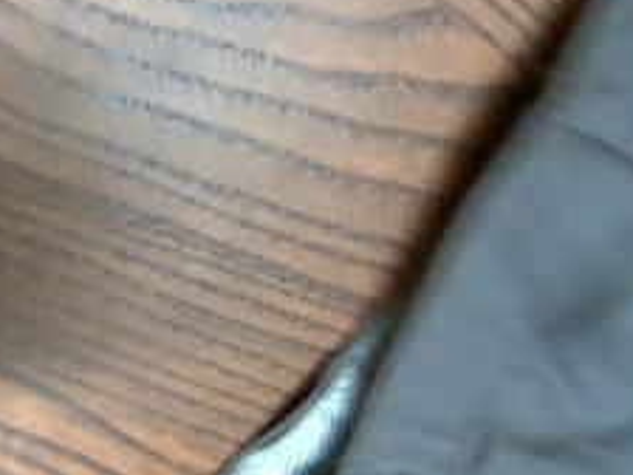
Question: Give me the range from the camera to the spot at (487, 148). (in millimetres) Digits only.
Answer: 233

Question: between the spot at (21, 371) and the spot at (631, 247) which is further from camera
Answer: spot at (631, 247)

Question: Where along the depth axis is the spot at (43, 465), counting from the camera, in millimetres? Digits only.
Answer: 206

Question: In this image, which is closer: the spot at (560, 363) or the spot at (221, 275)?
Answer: spot at (221, 275)

